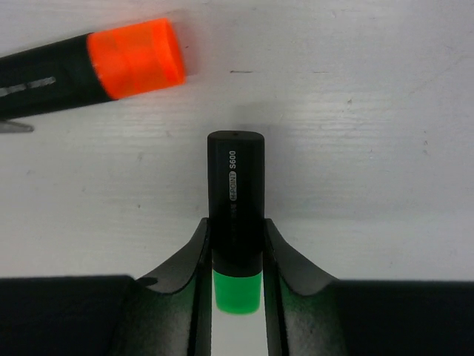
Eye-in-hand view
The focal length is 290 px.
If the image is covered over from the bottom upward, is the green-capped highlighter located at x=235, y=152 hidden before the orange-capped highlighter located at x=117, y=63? yes
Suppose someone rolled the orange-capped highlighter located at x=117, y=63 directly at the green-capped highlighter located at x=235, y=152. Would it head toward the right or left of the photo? right
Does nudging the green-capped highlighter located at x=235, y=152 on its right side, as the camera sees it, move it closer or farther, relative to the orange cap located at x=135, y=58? closer
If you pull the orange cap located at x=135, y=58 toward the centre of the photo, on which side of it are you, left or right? right
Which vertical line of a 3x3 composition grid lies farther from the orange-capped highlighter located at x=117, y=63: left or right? right
